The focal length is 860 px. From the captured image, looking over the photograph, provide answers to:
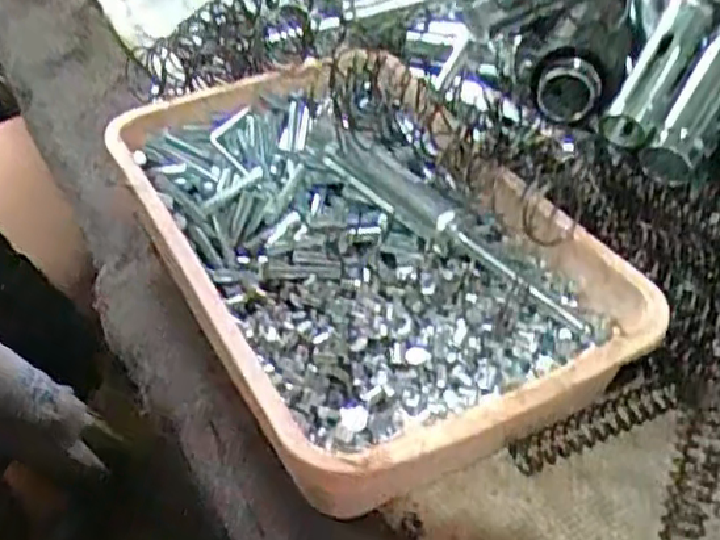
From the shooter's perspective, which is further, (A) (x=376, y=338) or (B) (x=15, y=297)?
(B) (x=15, y=297)

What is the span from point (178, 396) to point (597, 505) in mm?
149

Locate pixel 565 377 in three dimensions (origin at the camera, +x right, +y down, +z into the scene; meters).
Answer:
(0.062, 0.032, 0.265)

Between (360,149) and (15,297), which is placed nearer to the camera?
(360,149)

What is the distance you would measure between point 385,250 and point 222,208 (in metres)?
0.067

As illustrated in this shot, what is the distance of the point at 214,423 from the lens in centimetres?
30.4

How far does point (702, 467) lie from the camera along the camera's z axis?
29.5 centimetres

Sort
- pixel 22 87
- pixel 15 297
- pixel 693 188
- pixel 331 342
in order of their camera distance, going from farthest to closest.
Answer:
pixel 15 297, pixel 22 87, pixel 693 188, pixel 331 342

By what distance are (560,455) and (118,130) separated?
0.214 metres

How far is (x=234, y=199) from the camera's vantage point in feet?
1.127

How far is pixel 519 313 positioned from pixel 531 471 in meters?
0.057

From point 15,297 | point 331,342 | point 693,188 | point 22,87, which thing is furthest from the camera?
point 15,297

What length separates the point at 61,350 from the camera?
549 mm

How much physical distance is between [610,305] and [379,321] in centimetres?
8.1

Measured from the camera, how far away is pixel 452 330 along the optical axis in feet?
1.028

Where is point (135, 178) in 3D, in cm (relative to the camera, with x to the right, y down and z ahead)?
(-8.9, -3.6, 33.6)

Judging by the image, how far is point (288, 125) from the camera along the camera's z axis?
38.7 centimetres

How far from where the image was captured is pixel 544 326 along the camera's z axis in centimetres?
31.6

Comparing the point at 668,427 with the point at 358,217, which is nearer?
the point at 668,427

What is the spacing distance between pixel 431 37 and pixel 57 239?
0.886ft

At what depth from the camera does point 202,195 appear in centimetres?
34.8

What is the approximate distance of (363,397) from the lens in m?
0.293

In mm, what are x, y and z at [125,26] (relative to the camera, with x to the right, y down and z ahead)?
(-137, -143, 497)
